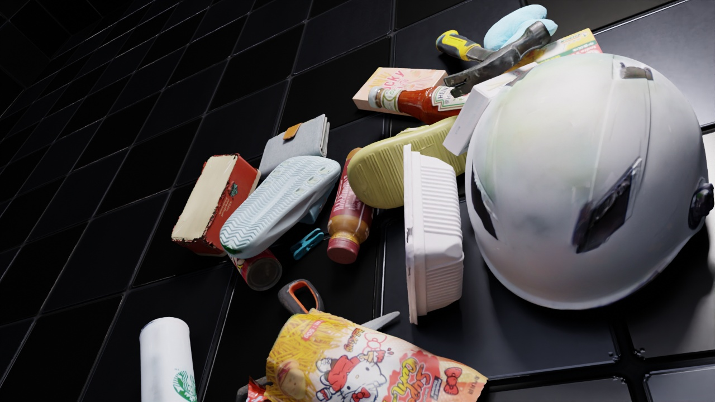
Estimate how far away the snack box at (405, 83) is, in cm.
86.8
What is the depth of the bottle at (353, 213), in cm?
71.0
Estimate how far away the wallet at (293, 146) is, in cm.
91.1
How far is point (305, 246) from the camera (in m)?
0.734
